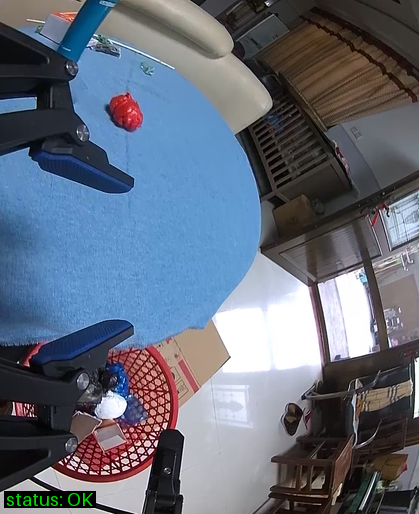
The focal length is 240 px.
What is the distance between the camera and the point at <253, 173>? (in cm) 230.1cm
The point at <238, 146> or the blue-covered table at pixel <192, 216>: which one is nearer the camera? the blue-covered table at pixel <192, 216>
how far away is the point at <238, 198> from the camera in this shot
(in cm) 57.6cm
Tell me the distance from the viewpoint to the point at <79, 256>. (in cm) 24.7cm
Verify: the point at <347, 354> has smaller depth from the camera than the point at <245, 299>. no
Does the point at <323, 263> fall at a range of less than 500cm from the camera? yes
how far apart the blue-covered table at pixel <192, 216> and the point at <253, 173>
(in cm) 209.4cm
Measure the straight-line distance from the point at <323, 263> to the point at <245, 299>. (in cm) 95.3cm
